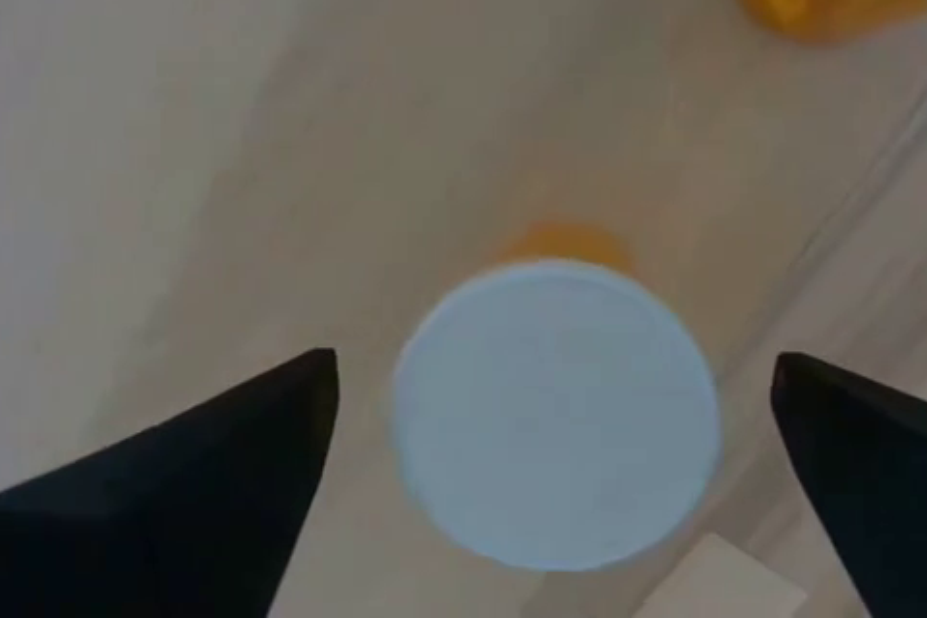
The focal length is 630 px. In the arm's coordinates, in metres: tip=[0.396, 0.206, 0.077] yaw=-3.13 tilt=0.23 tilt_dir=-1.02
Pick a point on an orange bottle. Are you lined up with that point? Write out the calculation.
Orange bottle: at (555, 404)
Spot straight below the gripper: (570, 386)
Error right in the picture ≈ -0.001 m
Error up in the picture ≈ 0.008 m (measured in the arm's xy plane; from this camera angle, the point appears below the landing spot)
Picture right, in the arm's axes = (cos(yaw), sin(yaw)) = (cos(-3.13), sin(-3.13)) = (-1.000, -0.012)
Picture up, in the arm's axes = (-sin(yaw), cos(yaw)) = (0.012, -1.000)
Move = error right × picture right + error up × picture up = -0.001 × (-1.000, -0.012) + 0.008 × (0.012, -1.000) = (0.001, -0.008) m
Goal = tip + move = (0.396, 0.206) + (0.001, -0.008) = (0.397, 0.198) m
Length of the move = √(0.001² + (-0.008)²) = 0.008 m
Lined up (within 0.02 m)? 0.008 < 0.02, so yes
